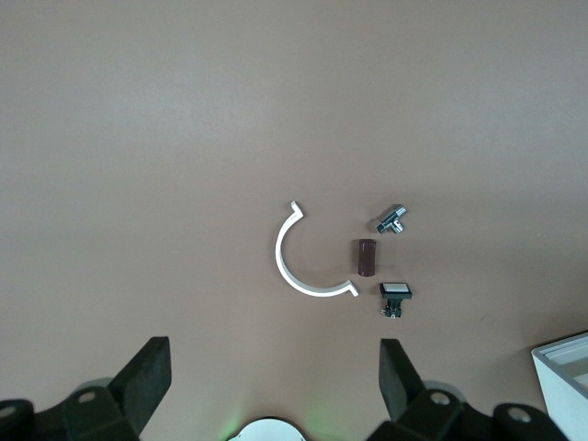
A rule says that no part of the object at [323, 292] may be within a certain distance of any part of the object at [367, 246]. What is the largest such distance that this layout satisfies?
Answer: approximately 2 centimetres
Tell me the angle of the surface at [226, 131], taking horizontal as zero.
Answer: approximately 0 degrees
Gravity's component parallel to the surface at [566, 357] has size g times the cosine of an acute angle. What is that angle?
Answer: approximately 86 degrees
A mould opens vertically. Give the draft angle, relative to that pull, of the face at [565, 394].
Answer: approximately 3 degrees
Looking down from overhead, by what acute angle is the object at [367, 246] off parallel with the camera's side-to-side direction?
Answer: approximately 88 degrees
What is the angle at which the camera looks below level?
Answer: approximately 78 degrees
